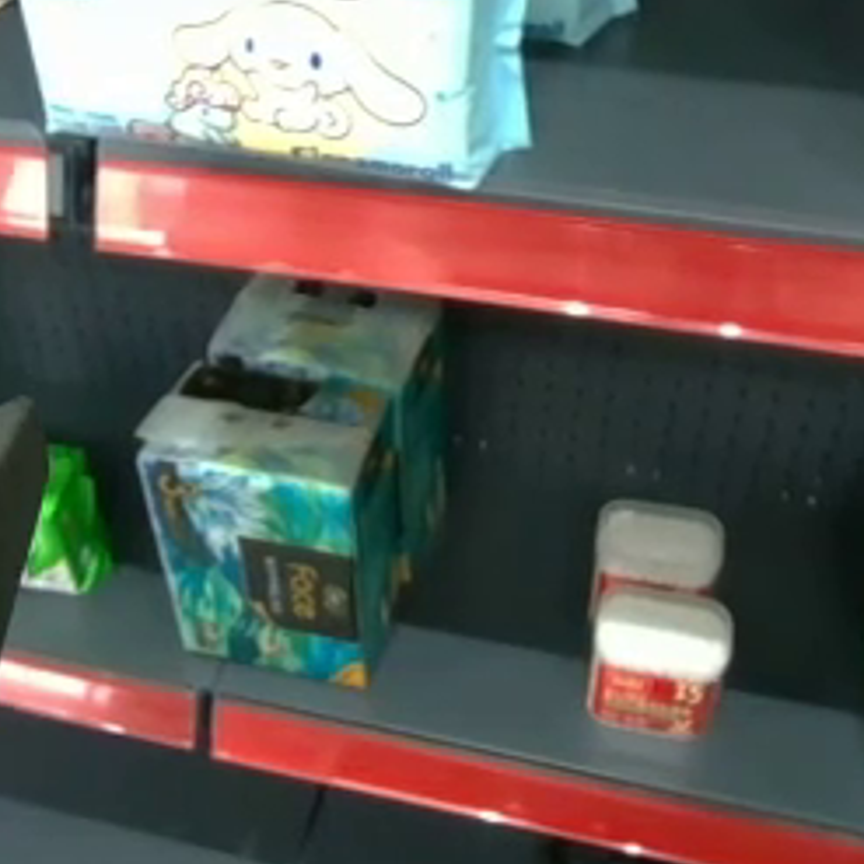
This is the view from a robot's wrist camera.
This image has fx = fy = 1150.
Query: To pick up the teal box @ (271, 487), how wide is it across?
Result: Close to 6.0 inches.
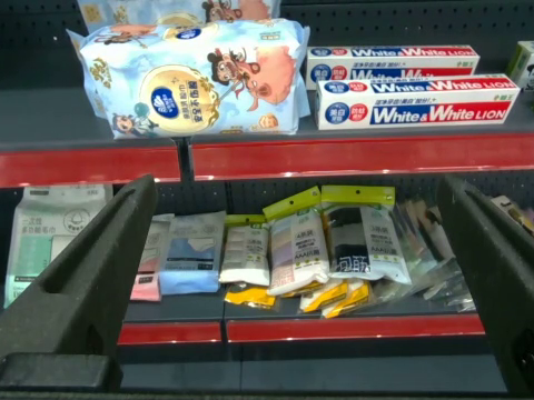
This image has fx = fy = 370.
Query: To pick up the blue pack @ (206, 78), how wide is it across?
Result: Close to 4.2 inches.
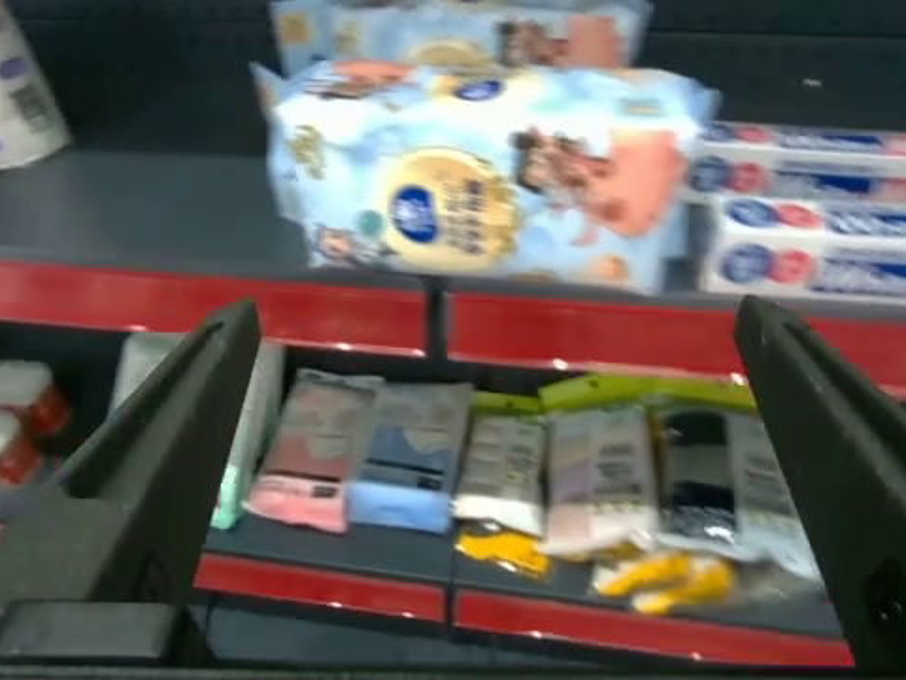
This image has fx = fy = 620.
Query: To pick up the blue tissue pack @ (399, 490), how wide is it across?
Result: Close to 4.5 inches.
